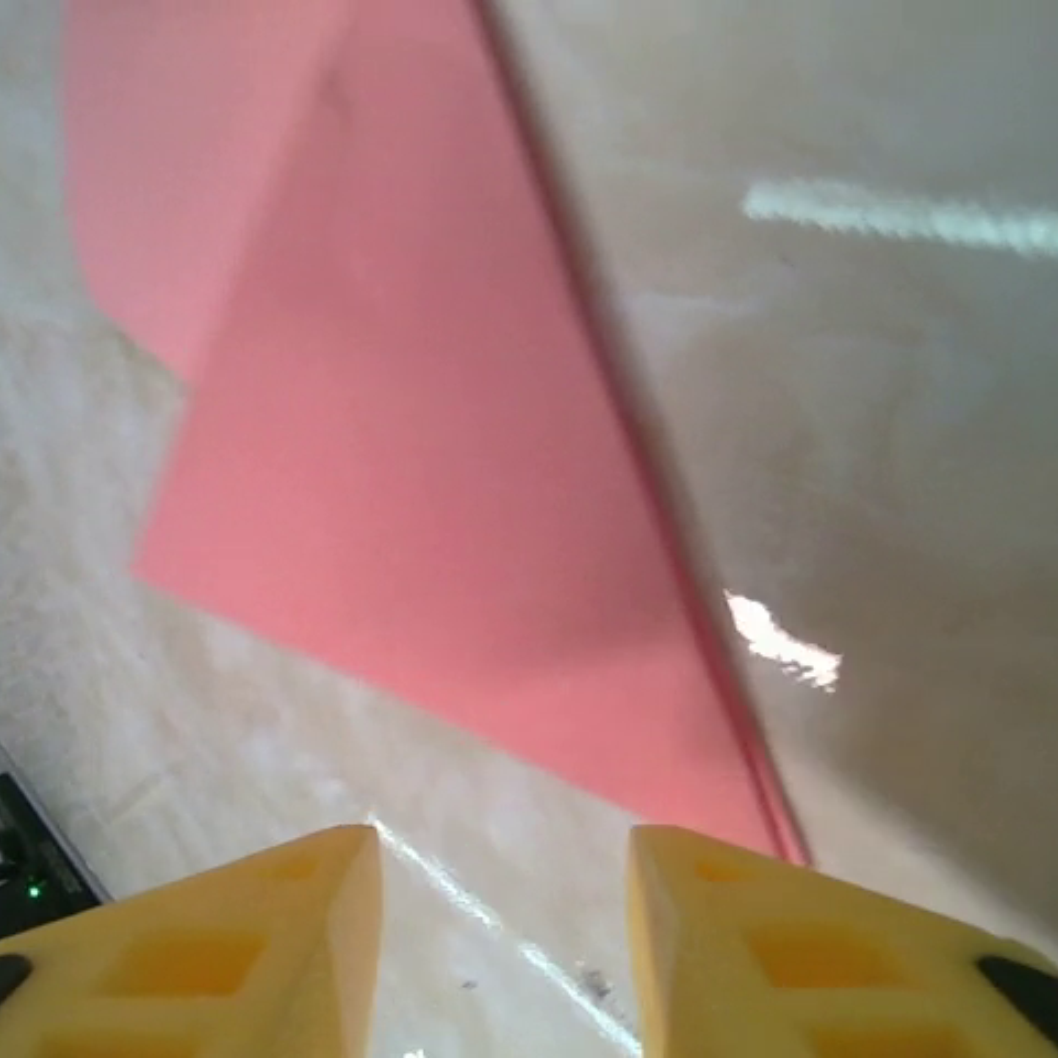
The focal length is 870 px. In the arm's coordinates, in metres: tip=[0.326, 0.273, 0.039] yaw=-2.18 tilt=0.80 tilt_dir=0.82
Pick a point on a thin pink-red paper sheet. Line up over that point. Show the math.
Thin pink-red paper sheet: at (408, 490)
Spot straight below the gripper: (674, 751)
Offset right in the picture ≈ -0.052 m
Offset up in the picture ≈ 0.025 m
Picture right, in the arm's axes = (cos(yaw), sin(yaw)) = (cos(-2.18), sin(-2.18)) = (-0.572, -0.820)
Picture up, in the arm's axes = (-sin(yaw), cos(yaw)) = (0.820, -0.572)
Move = offset right · picture right + offset up · picture up = -0.052 · (-0.572, -0.820) + 0.025 · (0.820, -0.572) = (0.050, 0.028) m
Target = tip + move = (0.326, 0.273) + (0.050, 0.028) = (0.376, 0.301) m
Distance to move = √(0.050² + 0.028²) = 0.057 m
Lined up already (within 0.02 m)? 0.057 ≥ 0.02, so no
